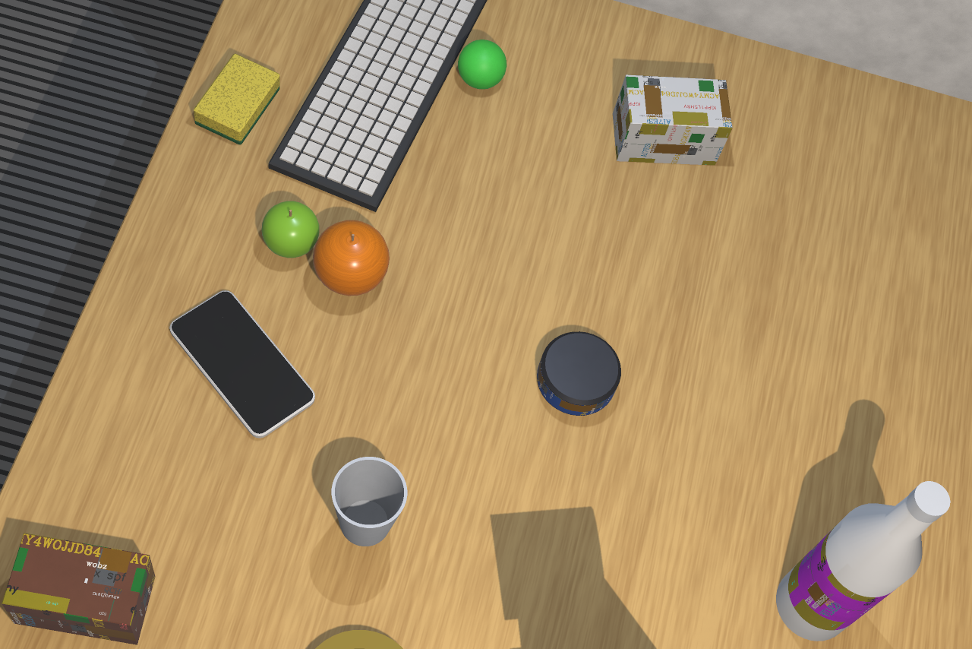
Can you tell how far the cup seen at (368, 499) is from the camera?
1.41 meters
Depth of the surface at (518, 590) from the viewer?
1.40 meters
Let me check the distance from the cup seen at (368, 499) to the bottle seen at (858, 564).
0.47 meters
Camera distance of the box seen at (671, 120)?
1.59 meters
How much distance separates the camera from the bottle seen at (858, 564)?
1.24 meters
